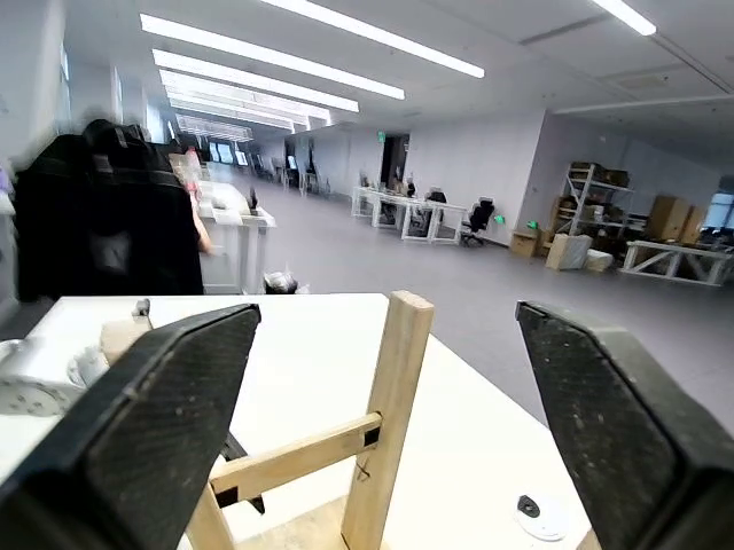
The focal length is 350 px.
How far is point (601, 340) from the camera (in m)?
0.066
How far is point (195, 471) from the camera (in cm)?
7.0
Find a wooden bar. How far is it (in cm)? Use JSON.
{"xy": [254, 476], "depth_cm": 18.4}
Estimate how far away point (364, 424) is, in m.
0.230
